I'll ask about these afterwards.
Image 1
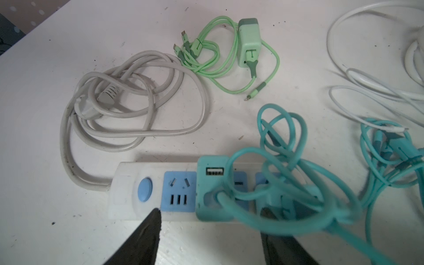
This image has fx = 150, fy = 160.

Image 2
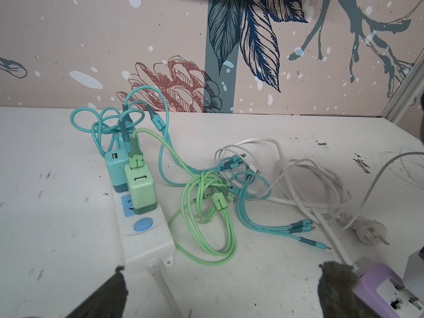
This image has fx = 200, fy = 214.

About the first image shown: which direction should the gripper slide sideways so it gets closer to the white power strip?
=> left
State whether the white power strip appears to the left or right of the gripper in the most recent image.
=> left
